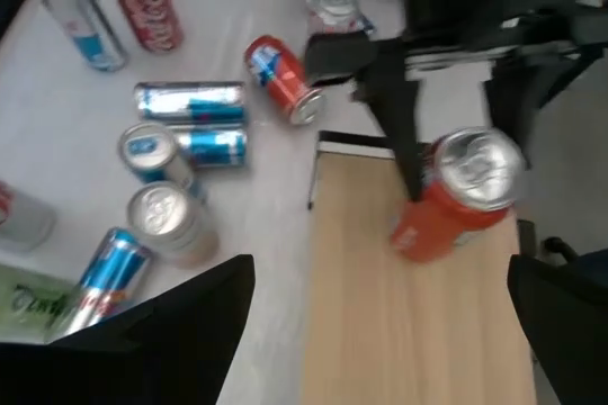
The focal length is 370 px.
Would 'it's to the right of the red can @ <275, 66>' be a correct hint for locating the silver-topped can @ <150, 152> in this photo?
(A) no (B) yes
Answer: (A) no
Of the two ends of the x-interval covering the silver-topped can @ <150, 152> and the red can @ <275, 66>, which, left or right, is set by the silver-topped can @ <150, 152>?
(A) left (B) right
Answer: (A) left
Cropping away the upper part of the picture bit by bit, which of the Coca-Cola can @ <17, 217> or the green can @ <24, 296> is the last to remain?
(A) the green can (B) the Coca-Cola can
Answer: (A) the green can
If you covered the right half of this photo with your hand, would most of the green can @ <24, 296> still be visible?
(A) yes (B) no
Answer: (A) yes
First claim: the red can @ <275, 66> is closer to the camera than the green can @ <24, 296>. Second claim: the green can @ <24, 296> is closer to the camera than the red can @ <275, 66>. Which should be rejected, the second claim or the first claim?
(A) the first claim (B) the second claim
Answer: (A) the first claim
